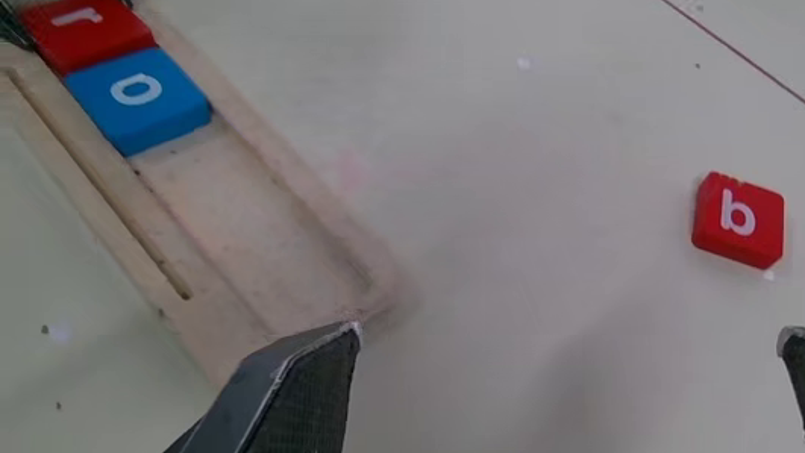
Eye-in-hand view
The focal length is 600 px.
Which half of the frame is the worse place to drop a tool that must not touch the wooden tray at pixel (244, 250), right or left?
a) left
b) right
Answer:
a
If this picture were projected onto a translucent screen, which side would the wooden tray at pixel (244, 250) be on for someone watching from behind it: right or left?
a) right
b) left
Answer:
a
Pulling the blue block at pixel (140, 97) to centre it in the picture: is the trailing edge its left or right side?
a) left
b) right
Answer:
a
